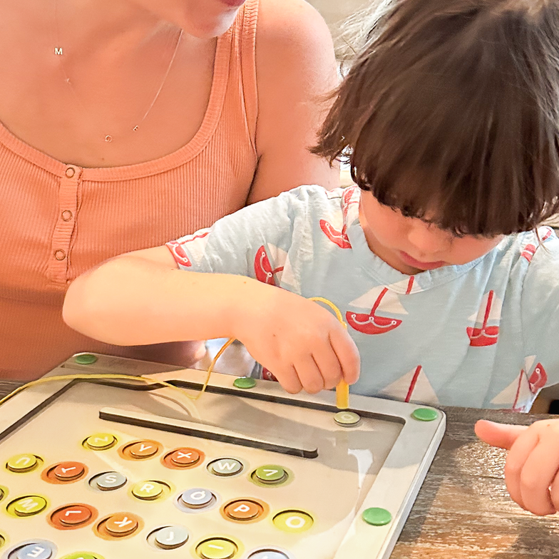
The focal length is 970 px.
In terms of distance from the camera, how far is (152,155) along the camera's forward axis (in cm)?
106

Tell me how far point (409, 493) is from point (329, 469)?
0.19ft

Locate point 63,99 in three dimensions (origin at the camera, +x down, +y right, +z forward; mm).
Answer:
(-197, -236, 1043)

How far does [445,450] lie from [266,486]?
146 millimetres

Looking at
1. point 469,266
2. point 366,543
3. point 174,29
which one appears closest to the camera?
point 366,543

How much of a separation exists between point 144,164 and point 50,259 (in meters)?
0.14

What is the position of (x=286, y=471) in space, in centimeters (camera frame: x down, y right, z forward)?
(13, 0, 64)

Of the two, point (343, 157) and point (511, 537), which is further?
point (343, 157)

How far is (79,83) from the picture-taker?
3.47 feet

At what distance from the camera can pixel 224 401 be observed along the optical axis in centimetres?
75

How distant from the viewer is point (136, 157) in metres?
1.05

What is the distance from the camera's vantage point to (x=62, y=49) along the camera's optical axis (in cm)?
105

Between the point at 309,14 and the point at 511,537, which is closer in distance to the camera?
the point at 511,537

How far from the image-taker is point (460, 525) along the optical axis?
0.60 meters

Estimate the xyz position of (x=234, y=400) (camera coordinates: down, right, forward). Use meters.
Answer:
(0.09, -0.04, 0.75)

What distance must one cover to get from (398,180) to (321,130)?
13cm

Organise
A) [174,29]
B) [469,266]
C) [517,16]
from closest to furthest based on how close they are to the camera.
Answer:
[517,16]
[469,266]
[174,29]

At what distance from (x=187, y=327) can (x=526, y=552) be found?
0.35 m

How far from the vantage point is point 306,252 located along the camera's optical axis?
96cm

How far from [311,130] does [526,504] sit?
0.59 meters

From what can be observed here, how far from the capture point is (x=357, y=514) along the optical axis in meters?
0.59

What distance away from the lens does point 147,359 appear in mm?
1036

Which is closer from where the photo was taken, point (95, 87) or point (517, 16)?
point (517, 16)
